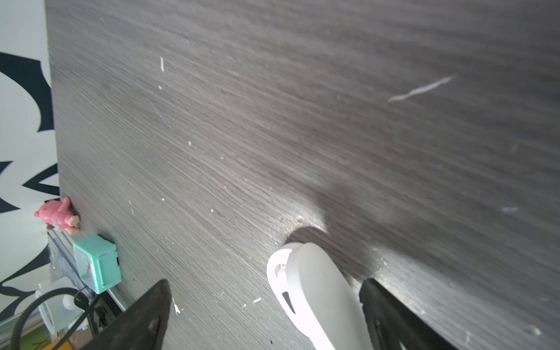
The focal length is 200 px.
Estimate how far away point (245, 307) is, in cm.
17.5
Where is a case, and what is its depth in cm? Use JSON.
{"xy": [315, 290], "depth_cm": 8.7}
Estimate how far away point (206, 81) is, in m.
0.150
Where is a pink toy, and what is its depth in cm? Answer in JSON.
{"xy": [59, 215], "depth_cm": 32.0}
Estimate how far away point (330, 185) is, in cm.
11.9
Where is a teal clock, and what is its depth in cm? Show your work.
Pixel: (97, 263)
Endpoints: (91, 236), (104, 291)
Size in the image = √((104 - 91)² + (291 - 236)²) = 57 px
Actual size ≈ 7.8 cm
Depth = focal length · actual size / size in the image = 200 · 7.8 / 57 = 27.4 cm
